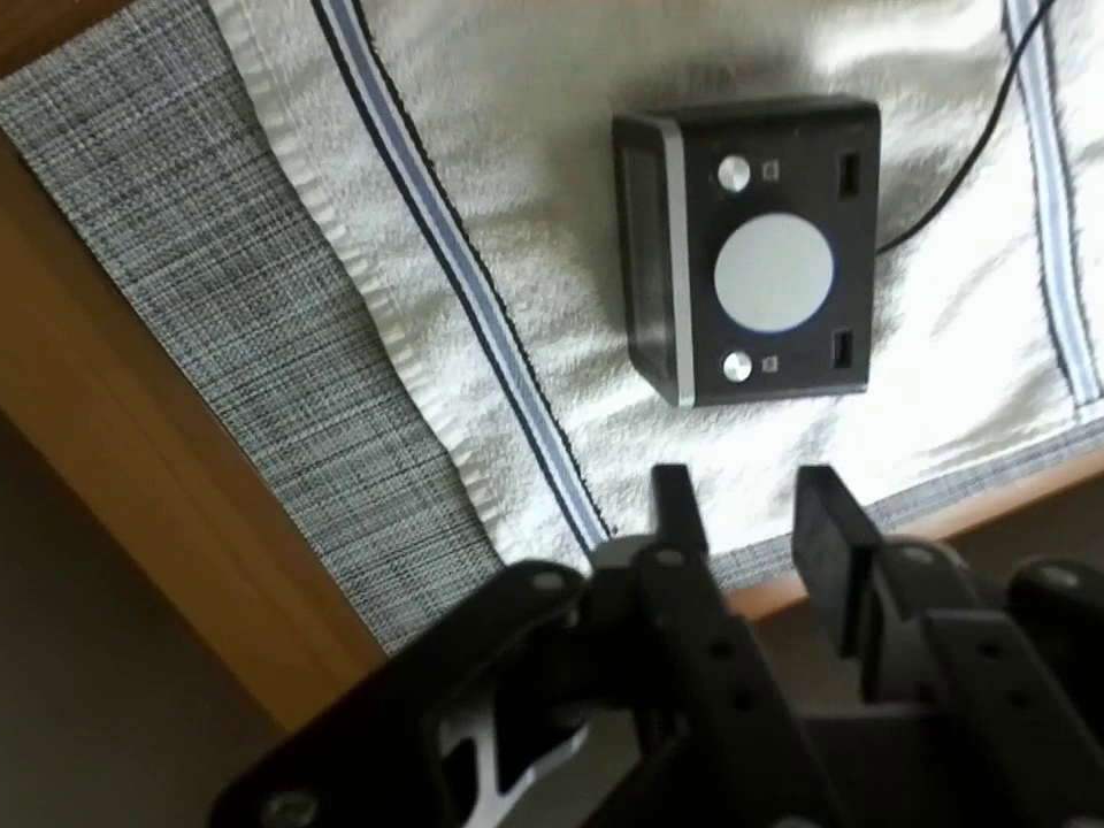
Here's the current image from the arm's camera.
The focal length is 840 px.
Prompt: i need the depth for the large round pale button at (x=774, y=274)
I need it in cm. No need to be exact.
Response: 28 cm

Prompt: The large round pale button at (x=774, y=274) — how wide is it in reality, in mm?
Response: 40 mm

